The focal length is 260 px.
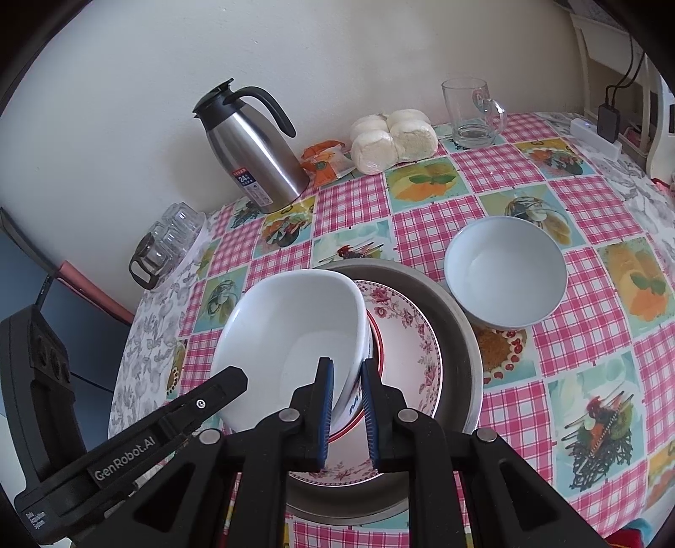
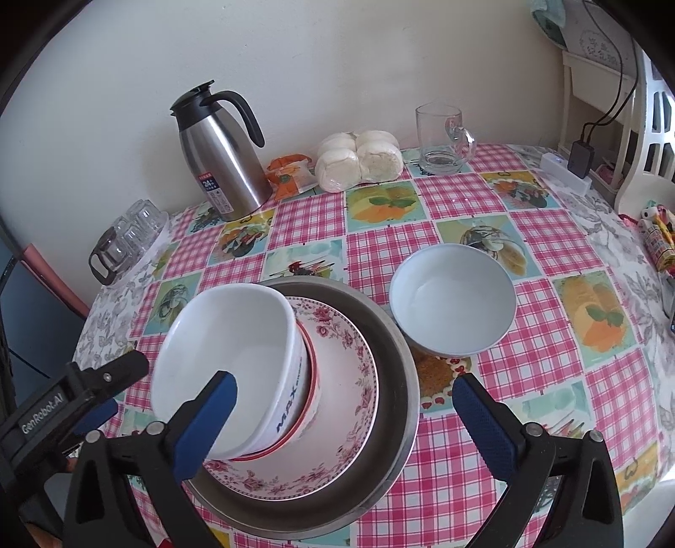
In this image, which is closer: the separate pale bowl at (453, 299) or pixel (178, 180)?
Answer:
The separate pale bowl at (453, 299) is nearer the lens.
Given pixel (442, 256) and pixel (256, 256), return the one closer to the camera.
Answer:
pixel (442, 256)
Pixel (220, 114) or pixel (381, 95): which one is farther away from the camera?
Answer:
The more distant is pixel (381, 95).
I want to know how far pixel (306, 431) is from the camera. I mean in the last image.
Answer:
The depth is 191 mm.
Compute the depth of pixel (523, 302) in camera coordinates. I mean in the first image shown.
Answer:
Close to 189 mm.
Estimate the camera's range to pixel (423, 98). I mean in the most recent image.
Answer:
408 mm, roughly.
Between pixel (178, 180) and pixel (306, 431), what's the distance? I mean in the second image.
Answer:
Somewhere around 681 mm.
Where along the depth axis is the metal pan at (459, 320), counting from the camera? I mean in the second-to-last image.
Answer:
Looks like 178 mm.
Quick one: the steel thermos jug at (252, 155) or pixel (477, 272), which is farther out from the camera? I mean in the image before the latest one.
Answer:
The farther one is the steel thermos jug at (252, 155).
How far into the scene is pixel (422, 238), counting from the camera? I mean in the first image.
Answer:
I'd estimate 302 mm.
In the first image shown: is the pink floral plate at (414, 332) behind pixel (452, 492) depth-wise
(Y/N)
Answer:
Y
